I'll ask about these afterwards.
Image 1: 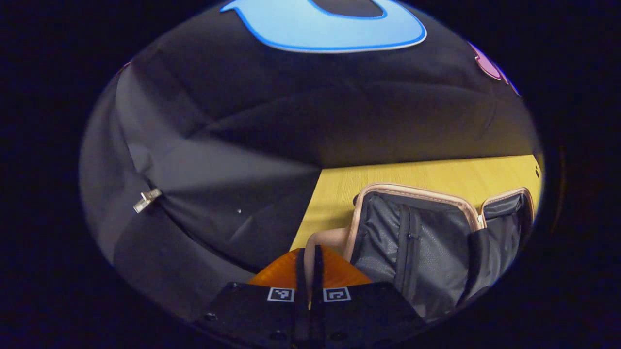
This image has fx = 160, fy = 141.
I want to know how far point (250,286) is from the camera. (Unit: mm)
69
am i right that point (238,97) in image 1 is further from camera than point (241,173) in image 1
No.
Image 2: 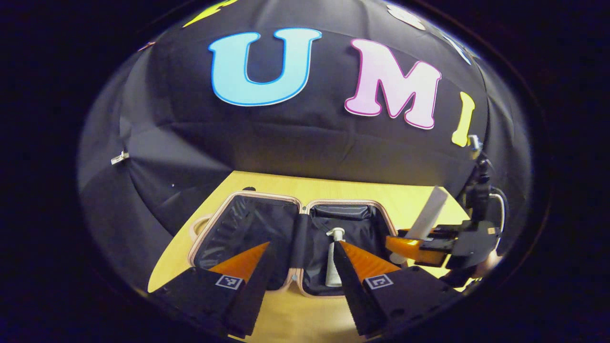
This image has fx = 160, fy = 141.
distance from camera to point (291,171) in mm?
557
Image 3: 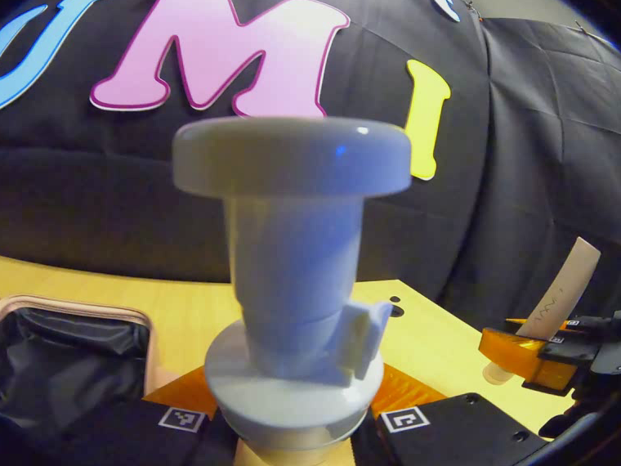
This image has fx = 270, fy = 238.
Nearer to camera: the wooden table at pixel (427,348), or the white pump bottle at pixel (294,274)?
white pump bottle
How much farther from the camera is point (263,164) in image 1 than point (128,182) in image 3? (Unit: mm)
90
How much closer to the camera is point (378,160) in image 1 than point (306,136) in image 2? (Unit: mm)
124
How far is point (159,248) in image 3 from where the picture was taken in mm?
355
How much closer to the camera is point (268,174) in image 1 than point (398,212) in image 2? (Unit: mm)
82
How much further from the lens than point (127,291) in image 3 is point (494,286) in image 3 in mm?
252
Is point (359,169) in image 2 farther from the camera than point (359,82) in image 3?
Yes.
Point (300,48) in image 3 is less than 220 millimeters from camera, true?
No.
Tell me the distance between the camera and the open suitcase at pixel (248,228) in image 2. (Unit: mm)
363
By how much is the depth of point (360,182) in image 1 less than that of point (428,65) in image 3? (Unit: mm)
93
